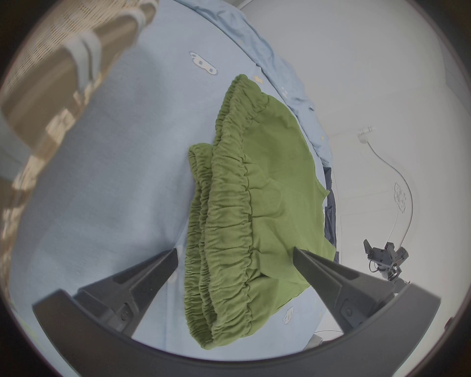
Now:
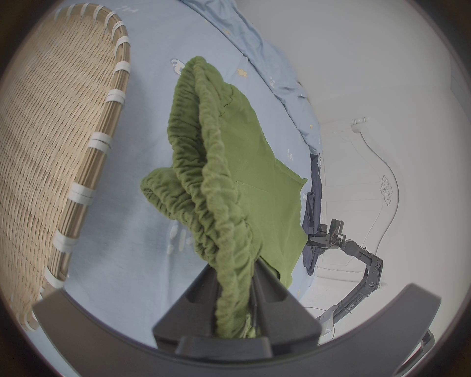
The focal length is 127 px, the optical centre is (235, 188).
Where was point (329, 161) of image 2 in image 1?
[339, 174]
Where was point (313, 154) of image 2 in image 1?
[325, 167]
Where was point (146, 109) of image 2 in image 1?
[160, 88]
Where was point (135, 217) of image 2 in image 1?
[126, 234]
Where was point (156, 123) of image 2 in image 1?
[172, 105]
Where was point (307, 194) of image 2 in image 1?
[325, 208]
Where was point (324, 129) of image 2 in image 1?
[331, 143]
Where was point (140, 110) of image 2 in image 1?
[152, 88]
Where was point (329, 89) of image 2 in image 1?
[332, 102]
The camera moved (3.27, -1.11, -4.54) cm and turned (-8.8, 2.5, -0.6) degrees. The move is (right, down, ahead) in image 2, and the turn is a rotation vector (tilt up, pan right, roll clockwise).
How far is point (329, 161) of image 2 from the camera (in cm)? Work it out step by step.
In image 1: (339, 174)
Lens distortion: too large to triangulate
Estimated depth ≈ 97.9 cm
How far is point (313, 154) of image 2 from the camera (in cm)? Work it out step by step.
In image 1: (325, 167)
Lens distortion: too large to triangulate
Estimated depth ≈ 71.1 cm
